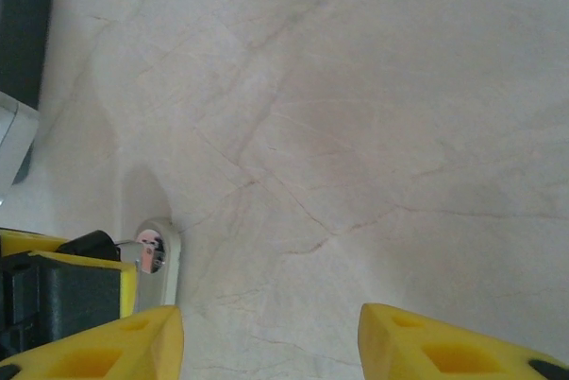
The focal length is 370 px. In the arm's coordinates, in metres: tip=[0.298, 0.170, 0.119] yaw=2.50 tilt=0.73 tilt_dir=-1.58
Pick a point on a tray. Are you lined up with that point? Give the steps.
Tray: at (3, 13)
Spot straight below the gripper: (366, 273)
Error right in the image ≈ -0.264 m
Error up in the image ≈ 0.192 m
Image right, in the arm's axes = (cos(yaw), sin(yaw)) = (cos(2.50), sin(2.50)) = (-0.801, 0.598)
Image up, in the arm's axes = (-sin(yaw), cos(yaw)) = (-0.598, -0.801)
Move = error right * image right + error up * image up = -0.264 * (-0.801, 0.598) + 0.192 * (-0.598, -0.801) = (0.097, -0.312) m
New position = tip + move = (0.298, 0.170) + (0.097, -0.312) = (0.395, -0.142) m
Distance to move = sqrt(0.097^2 + (-0.312)^2) = 0.327 m
Lined up (within 0.02 m)? 0.327 >= 0.02, so no
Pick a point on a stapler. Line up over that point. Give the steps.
Stapler: at (160, 264)
Spot straight below the gripper: (366, 273)
Error right in the image ≈ -0.126 m
Error up in the image ≈ 0.000 m
Image right, in the arm's axes = (cos(yaw), sin(yaw)) = (cos(2.50), sin(2.50)) = (-0.801, 0.598)
Image up, in the arm's axes = (-sin(yaw), cos(yaw)) = (-0.598, -0.801)
Move = error right * image right + error up * image up = -0.126 * (-0.801, 0.598) + 0.000 * (-0.598, -0.801) = (0.101, -0.075) m
New position = tip + move = (0.298, 0.170) + (0.101, -0.075) = (0.399, 0.095) m
Distance to move = sqrt(0.101^2 + (-0.075)^2) = 0.126 m
Lined up before the move (within 0.02 m)? 0.126 >= 0.02, so no
